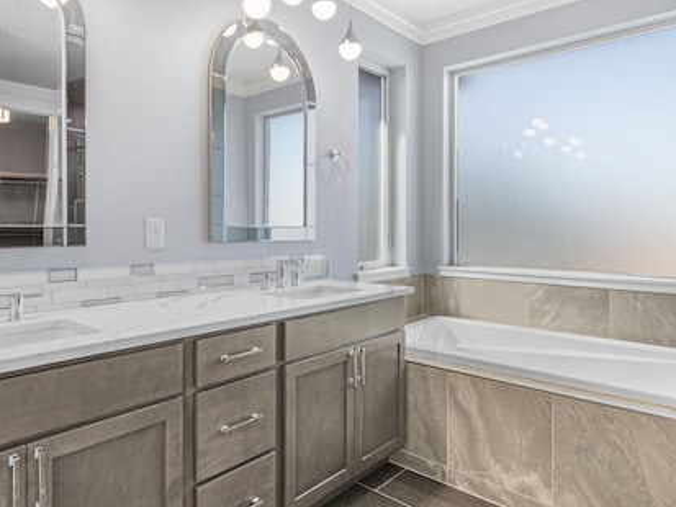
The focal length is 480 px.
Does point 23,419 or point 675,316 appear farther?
point 675,316

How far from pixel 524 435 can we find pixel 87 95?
2229 mm

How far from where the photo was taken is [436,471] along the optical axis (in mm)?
2365

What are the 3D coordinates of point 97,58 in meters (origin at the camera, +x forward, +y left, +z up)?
(1.72, 0.90, 0.73)

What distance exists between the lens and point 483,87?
342cm

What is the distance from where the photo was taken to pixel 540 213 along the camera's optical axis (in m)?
3.21

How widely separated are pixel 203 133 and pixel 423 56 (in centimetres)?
212

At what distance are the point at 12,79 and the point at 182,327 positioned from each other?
3.34 feet

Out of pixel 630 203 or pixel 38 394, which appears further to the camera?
pixel 630 203

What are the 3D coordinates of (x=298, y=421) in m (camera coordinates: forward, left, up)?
(1.81, 0.15, -0.63)

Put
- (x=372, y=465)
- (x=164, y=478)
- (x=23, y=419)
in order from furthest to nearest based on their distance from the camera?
(x=372, y=465), (x=164, y=478), (x=23, y=419)

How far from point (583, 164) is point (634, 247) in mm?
580

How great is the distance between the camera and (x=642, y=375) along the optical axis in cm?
262

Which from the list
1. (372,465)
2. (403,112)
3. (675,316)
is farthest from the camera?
(403,112)

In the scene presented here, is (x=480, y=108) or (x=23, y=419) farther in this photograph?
(x=480, y=108)

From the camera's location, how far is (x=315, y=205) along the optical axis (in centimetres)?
266

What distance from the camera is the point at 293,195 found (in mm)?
2545

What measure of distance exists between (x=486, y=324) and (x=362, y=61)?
1.95m

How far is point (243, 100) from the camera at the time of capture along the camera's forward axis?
2265 millimetres

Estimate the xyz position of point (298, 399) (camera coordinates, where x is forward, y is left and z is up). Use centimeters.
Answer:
(180, 15, -55)

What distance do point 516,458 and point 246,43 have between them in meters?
2.25

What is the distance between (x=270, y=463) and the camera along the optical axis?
169 cm

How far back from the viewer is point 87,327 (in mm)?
1394
